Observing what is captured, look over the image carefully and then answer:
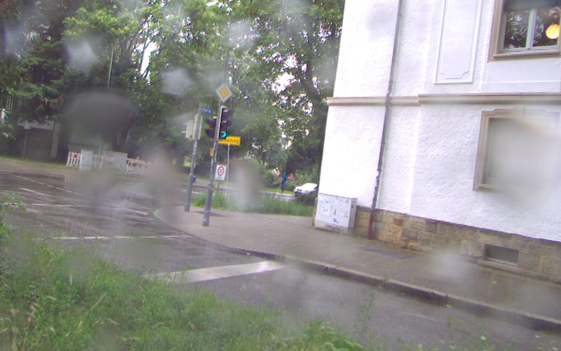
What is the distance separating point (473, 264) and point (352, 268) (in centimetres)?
414

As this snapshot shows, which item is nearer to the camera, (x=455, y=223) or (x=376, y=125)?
(x=455, y=223)

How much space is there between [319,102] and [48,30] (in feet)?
72.3

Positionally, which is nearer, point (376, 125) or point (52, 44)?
point (376, 125)

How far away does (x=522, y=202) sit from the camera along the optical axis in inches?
458

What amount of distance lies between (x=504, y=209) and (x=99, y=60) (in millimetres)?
27500

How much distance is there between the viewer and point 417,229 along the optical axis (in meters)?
12.9

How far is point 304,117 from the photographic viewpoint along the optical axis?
22.1 metres

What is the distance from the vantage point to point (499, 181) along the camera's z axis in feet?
39.7

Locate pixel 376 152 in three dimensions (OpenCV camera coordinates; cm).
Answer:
(267, -63, 1418)

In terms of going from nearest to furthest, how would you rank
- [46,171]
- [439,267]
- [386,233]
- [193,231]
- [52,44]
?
[439,267], [193,231], [386,233], [46,171], [52,44]

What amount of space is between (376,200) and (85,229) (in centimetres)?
800

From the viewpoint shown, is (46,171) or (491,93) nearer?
(491,93)

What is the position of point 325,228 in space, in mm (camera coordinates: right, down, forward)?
(1258, 1486, 14578)

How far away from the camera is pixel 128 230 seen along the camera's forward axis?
33.5ft

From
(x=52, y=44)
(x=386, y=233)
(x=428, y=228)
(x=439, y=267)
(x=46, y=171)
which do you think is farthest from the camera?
(x=52, y=44)

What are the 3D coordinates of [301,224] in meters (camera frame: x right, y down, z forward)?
(0.60, 1.49, 15.48)

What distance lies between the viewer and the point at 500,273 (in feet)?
37.8

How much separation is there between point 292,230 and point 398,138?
3.79 metres

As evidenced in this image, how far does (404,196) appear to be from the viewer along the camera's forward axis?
13591mm

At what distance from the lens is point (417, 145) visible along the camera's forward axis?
13.3 metres

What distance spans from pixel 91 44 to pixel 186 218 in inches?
840

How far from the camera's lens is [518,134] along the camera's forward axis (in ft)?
39.2
